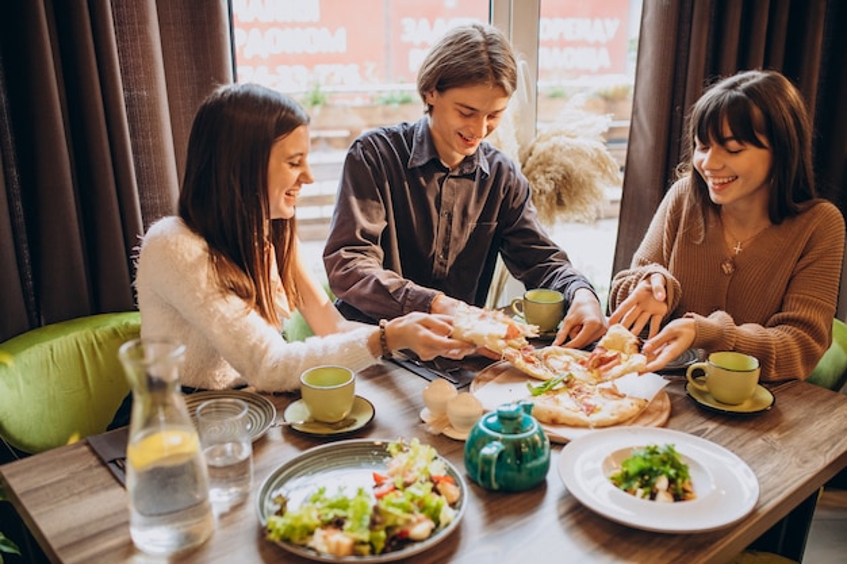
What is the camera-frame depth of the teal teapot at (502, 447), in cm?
117.7
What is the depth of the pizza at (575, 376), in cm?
153.8
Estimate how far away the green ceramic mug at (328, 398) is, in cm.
135.9
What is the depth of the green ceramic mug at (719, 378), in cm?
146.5
